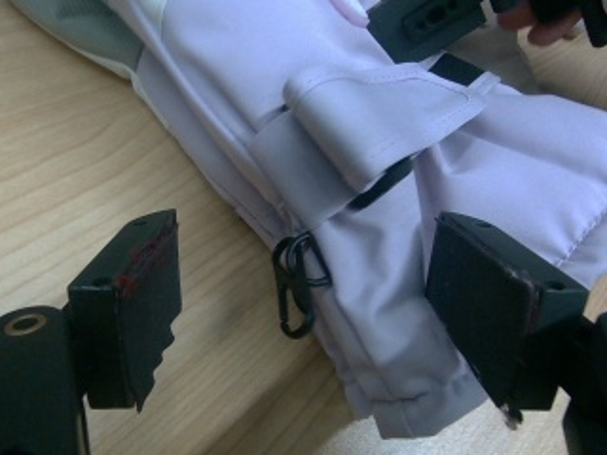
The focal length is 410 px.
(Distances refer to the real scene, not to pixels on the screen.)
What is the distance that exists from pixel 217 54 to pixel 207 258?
62 mm

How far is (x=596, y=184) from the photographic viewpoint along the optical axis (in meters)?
0.120

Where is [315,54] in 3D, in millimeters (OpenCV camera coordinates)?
(3, -49, 117)

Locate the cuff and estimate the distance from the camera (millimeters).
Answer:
[397, 285], 97 millimeters

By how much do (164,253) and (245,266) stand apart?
52 mm

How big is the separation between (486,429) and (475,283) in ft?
0.225

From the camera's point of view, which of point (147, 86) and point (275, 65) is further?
point (147, 86)

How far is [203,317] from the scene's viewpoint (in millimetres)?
122

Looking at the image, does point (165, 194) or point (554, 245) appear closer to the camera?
point (554, 245)

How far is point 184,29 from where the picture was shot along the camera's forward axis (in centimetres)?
12.4

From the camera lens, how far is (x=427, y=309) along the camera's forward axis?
97 mm

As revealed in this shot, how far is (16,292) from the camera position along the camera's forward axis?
112 millimetres

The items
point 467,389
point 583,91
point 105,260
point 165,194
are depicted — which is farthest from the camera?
point 583,91

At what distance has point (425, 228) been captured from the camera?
0.105 metres

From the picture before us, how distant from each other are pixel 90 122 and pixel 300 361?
115 mm

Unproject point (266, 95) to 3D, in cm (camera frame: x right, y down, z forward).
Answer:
(-1.0, -3.4, 10.7)

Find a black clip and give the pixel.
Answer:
(293,296)

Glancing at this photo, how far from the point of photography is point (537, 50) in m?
0.240

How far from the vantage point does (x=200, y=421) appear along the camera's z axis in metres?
0.108
